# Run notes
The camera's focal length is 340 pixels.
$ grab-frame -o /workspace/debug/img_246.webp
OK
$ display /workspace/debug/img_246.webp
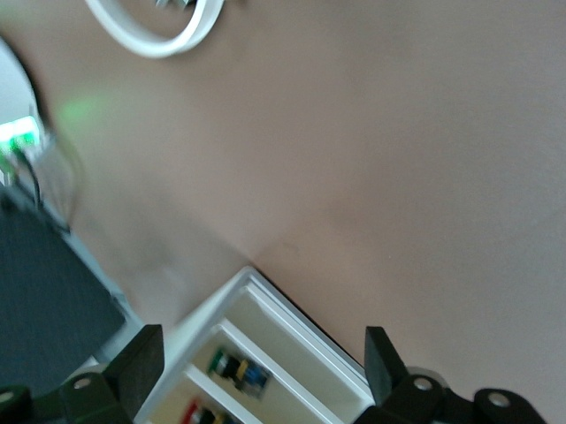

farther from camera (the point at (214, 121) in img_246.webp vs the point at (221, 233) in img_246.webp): the point at (221, 233) in img_246.webp
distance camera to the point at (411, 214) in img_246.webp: 12.7 inches
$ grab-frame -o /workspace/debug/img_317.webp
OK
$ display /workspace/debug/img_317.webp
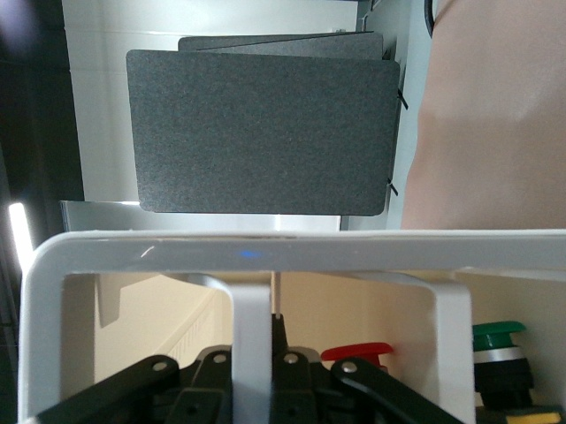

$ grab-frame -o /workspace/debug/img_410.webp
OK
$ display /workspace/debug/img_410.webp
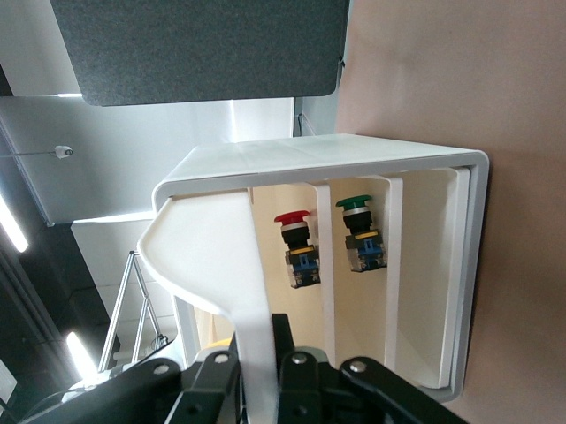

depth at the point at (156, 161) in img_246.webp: 17.7 inches
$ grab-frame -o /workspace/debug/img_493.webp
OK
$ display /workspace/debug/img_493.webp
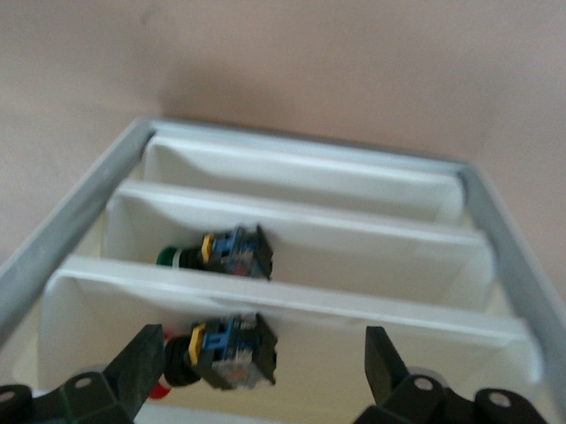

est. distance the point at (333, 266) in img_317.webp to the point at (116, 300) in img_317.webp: 3.6 inches
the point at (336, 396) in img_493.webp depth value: 9.9 inches
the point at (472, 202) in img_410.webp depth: 12.4 inches
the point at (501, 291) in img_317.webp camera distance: 6.9 inches
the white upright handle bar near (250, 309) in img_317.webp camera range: 4.1 inches
